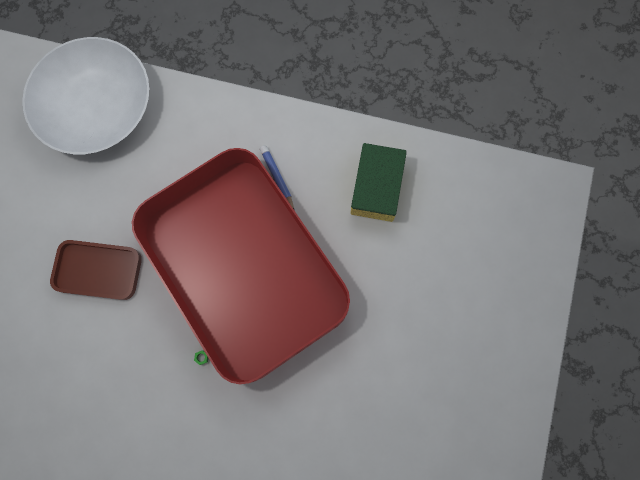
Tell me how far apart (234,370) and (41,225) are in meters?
0.333

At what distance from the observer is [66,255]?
721mm

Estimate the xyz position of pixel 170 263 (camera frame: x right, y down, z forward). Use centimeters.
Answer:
(-19.9, 3.1, 71.5)

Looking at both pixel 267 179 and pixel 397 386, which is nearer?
pixel 397 386

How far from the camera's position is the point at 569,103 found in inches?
65.85

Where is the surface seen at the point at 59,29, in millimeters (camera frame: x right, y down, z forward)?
(-861, -696, 1777)

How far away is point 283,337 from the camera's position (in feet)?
2.264

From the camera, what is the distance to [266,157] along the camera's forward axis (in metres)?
0.735

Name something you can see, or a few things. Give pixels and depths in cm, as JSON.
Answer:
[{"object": "tray", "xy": [96, 270], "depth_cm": 71.5}, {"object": "sponge", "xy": [378, 182], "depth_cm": 69.5}]

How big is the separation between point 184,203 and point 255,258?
125 millimetres

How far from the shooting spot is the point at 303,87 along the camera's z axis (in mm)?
1708

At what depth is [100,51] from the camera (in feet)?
2.507

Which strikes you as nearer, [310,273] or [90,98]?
[310,273]

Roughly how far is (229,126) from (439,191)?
1.004 feet

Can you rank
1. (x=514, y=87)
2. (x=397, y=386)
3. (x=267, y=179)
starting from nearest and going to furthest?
1. (x=397, y=386)
2. (x=267, y=179)
3. (x=514, y=87)

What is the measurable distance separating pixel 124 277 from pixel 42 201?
0.163m

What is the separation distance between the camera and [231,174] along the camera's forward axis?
29.11 inches

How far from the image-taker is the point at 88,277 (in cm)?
71.4
